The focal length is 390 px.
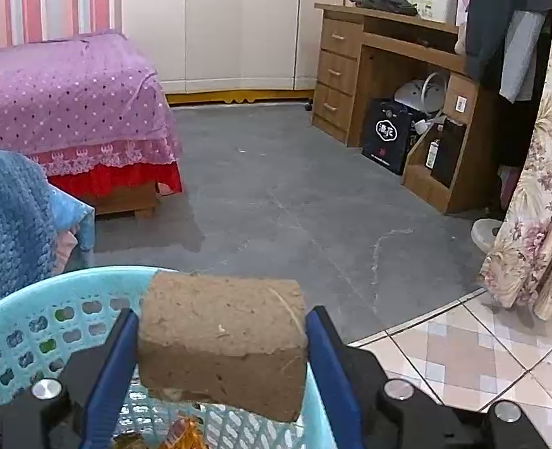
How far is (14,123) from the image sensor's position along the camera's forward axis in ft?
2.817

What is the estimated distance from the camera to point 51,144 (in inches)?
36.71

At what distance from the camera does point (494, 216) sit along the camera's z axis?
1.493 metres

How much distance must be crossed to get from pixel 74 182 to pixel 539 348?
1445 millimetres

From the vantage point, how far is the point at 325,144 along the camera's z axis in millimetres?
2032

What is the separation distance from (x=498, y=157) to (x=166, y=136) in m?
1.294

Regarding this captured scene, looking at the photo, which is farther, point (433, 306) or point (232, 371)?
point (433, 306)

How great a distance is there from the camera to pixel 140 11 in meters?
1.988

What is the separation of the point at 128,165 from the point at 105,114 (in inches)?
6.61

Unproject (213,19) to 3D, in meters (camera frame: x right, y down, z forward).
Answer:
(-0.365, -1.306, 2.214)

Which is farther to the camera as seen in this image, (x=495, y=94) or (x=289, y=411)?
(x=495, y=94)

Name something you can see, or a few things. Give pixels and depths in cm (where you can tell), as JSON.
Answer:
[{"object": "light blue mesh basket", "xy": [270, 437]}, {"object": "cardboard tube", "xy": [226, 342], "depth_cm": 11.6}]

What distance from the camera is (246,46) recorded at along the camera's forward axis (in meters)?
2.398

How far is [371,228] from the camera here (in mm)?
1361

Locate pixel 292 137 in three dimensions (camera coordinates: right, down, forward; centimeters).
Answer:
(9.5, -46.9, 207.9)

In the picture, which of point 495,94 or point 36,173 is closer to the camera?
point 36,173

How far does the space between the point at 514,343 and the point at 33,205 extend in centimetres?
116.5

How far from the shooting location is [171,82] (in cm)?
231.5
